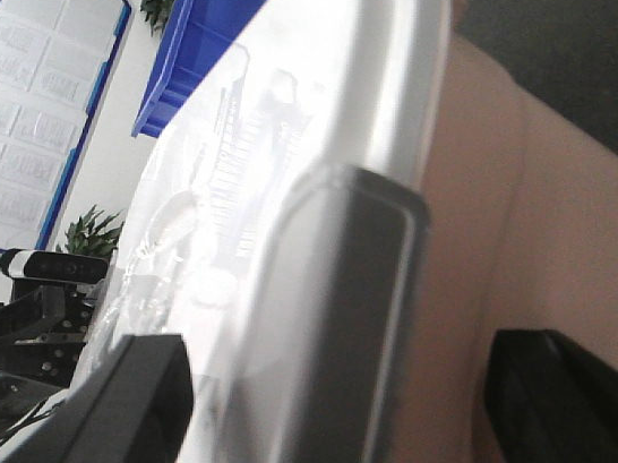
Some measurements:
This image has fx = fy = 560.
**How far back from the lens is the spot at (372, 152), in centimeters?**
9 centimeters

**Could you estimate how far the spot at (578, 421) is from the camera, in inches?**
3 inches

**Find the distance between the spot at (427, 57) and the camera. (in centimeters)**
10 centimeters

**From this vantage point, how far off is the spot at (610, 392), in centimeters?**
9 centimeters

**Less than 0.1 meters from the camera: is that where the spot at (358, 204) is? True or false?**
true

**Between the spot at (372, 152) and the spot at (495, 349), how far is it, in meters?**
0.04 meters

